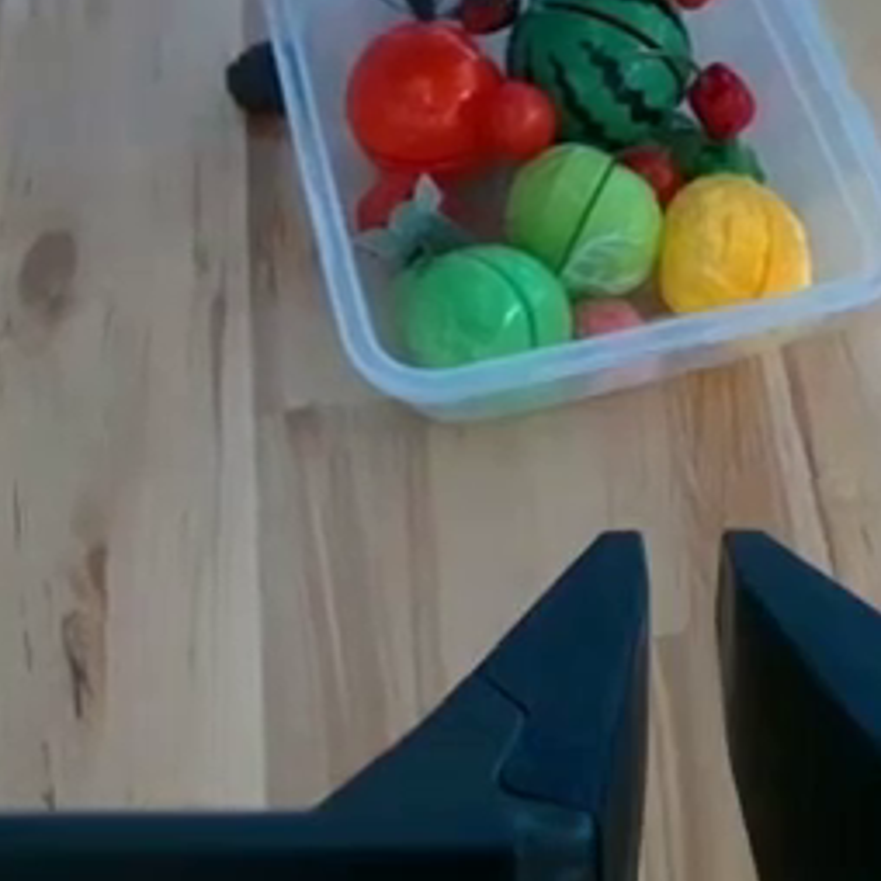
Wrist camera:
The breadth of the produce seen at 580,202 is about 53mm.
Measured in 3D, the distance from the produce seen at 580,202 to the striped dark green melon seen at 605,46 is 56mm.
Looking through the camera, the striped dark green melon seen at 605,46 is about 377mm away.
